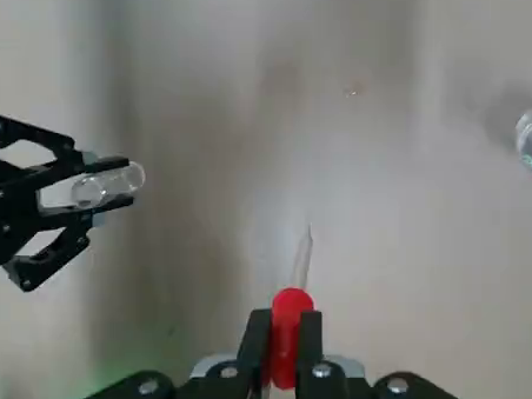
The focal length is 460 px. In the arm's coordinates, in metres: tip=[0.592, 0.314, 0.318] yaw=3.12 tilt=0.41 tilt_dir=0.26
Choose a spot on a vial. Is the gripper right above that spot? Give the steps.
Vial: at (100, 183)
Going straight down, the gripper lands at: (430, 161)
Gap right in the picture ≈ -0.241 m
Gap up in the picture ≈ -0.003 m
Picture right, in the arm's axes = (cos(yaw), sin(yaw)) = (cos(3.12), sin(3.12)) = (-1.000, 0.022)
Picture up, in the arm's axes = (-sin(yaw), cos(yaw)) = (-0.022, -1.000)
Move = gap right × picture right + gap up × picture up = -0.241 × (-1.000, 0.022) + (-0.003) × (-0.022, -1.000) = (0.241, -0.002) m
Target = tip + move = (0.592, 0.314) + (0.241, -0.002) = (0.833, 0.312) m
Length of the move = √(0.241² + (-0.002)²) = 0.241 m
Lined up (within 0.02 m)? 0.241 ≥ 0.02, so no
